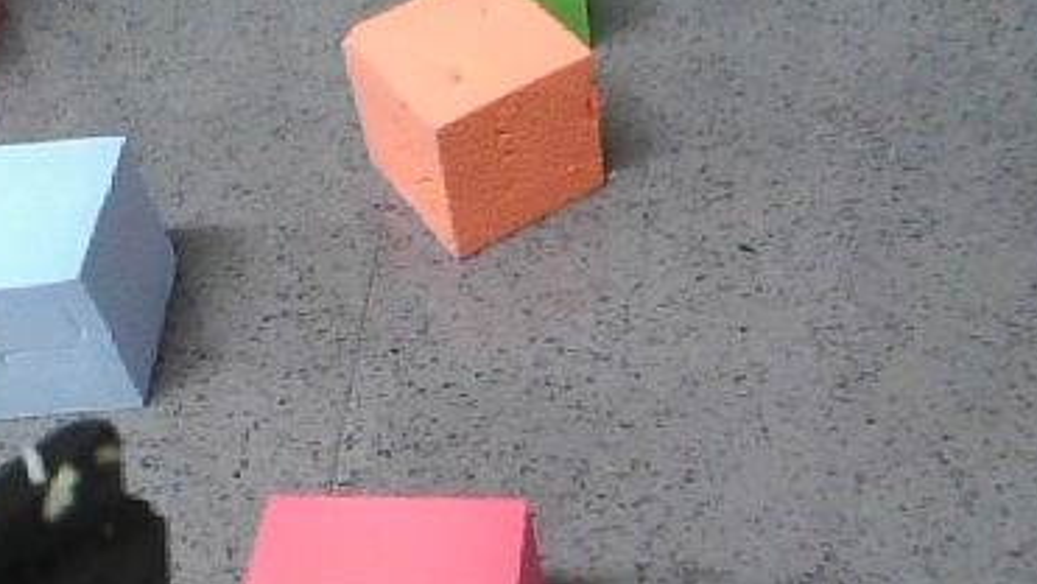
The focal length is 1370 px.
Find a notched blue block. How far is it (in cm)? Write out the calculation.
Location: (20, 283)
Opposite edges: (7, 145), (29, 415)
Apparent size = √((29 − 7)² + (415 − 145)²) = 271 px
Physical size ≈ 8.2 cm
Distance from the camera = focal length × physical size ÷ apparent size = 1370 × 8.2 ÷ 271 = 41.5 cm
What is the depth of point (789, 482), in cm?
38.6
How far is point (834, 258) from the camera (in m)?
0.445
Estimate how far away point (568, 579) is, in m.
0.369
